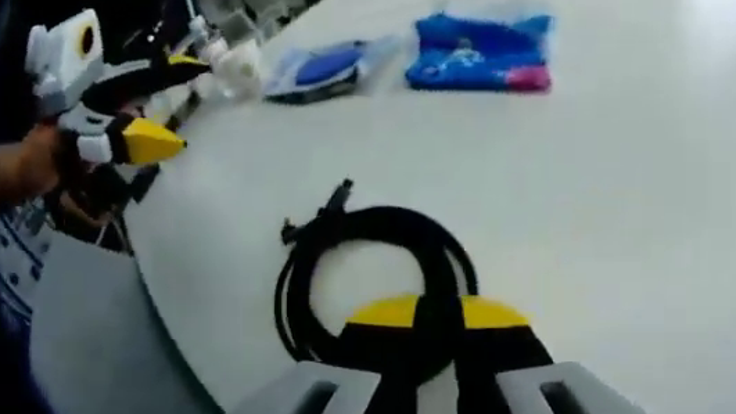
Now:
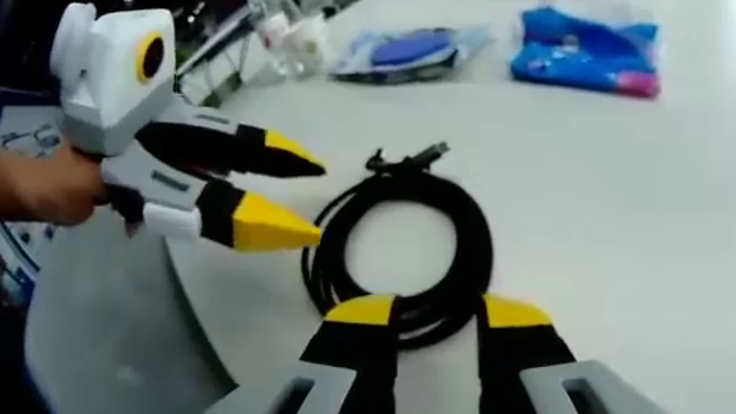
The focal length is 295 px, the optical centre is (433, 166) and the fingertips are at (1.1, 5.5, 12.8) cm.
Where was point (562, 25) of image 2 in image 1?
[454, 29]
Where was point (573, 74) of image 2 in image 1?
[464, 76]
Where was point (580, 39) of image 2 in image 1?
[473, 41]
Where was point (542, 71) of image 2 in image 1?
[435, 76]
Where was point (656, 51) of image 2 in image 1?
[547, 44]
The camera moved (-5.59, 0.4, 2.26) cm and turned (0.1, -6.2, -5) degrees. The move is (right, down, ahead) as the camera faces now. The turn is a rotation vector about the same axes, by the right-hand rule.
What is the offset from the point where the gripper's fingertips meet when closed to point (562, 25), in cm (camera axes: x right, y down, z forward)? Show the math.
In image 1: (454, 29)
Lens distortion: too large to triangulate
Depth by eye ~ 22.4 cm
Right of the camera ~ 11.5 cm
Down from the camera ~ -12.7 cm
From the fingertips = (right, down, depth) - fingertips = (11.5, -12.7, 22.4) - (1.1, 5.5, 12.8) = (10.4, -18.2, 9.6) cm
Between the fingers? no
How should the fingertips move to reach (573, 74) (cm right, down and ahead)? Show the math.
In image 1: (464, 76)
Lens distortion: too large to triangulate
Depth by eye ~ 21.3 cm
Right of the camera ~ 11.4 cm
Down from the camera ~ -7.6 cm
From the fingertips = (right, down, depth) - fingertips = (11.4, -7.6, 21.3) - (1.1, 5.5, 12.8) = (10.3, -13.1, 8.5) cm
Between the fingers? no
